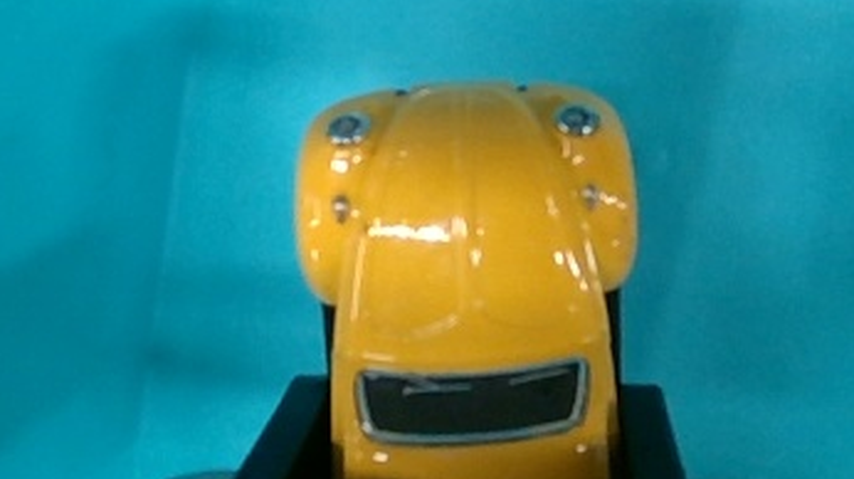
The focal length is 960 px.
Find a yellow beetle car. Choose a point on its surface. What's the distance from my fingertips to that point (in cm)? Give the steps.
Where the fingertips would meet: at (475, 468), depth ≈ 16.4 cm
Yellow beetle car: at (465, 208), depth ≈ 13.0 cm
Ahead = object depth - fingertip depth = 13.0 - 16.4 = -3.4 cm
Right of the fingertips ≈ 0.1 cm
Down from the fingertips ≈ -4.8 cm
Distance = √(ahead² + right² + down²) = √((-3.4)² + 0.1² + (-4.8)²) = 5.9 cm
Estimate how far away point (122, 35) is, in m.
0.19
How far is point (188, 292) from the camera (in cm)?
24.2
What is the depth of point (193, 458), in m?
0.25
